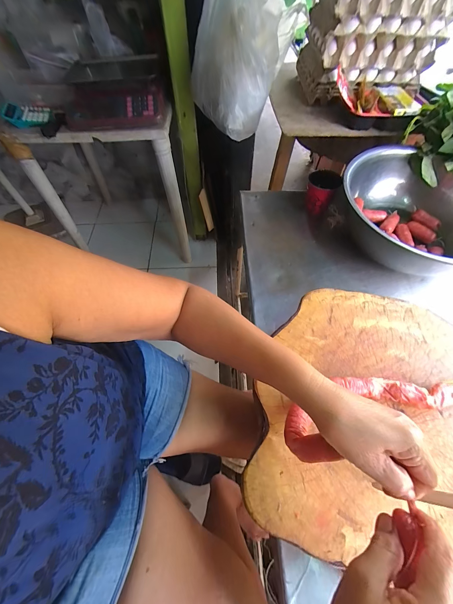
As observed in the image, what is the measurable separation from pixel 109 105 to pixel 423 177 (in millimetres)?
1009

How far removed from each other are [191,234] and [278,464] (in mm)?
1384

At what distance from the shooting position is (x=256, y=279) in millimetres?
597

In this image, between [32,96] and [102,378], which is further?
[32,96]

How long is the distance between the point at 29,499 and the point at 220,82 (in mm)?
964

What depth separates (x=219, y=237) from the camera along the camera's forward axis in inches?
58.37

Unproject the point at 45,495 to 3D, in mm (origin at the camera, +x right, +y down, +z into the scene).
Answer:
(-142, 152, 198)

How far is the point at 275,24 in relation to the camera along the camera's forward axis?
65.4 cm

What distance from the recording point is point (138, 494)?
1.362ft

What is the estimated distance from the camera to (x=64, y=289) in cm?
21.5

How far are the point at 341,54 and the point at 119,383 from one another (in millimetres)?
919

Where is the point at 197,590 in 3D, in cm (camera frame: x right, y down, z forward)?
(-3.9, 39.6, 34.7)

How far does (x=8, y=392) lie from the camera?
0.178 m

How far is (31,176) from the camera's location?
3.385 ft

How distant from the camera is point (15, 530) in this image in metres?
0.175

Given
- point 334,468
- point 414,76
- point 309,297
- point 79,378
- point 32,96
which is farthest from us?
point 32,96

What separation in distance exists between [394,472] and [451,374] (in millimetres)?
264

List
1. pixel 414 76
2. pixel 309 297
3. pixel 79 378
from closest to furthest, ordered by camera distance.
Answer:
1. pixel 79 378
2. pixel 309 297
3. pixel 414 76

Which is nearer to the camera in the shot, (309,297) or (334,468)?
(334,468)

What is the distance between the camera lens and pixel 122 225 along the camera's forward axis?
161.5cm

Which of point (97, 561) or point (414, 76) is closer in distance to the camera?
point (97, 561)

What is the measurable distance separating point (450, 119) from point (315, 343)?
1.993 ft

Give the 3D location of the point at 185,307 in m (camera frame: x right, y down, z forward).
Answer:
(-0.056, 0.007, 0.341)
